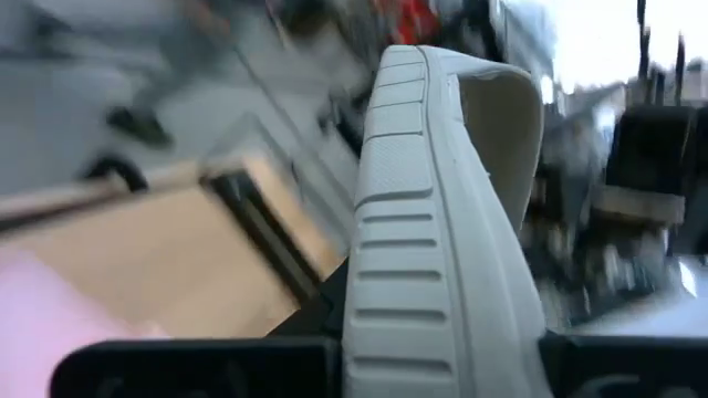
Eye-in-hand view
1. Please report the distance between the lens and point (379, 255).
1) 6.6 centimetres 2) 11.1 centimetres 3) 3.9 centimetres 4) 2.3 centimetres
1)
2. Tell me whether point (82, 263) is closer to the camera than point (599, 352).
1) Yes 2) No
2)
3. Check if point (254, 233) is closer to camera than point (104, 324).
1) Yes 2) No
2)
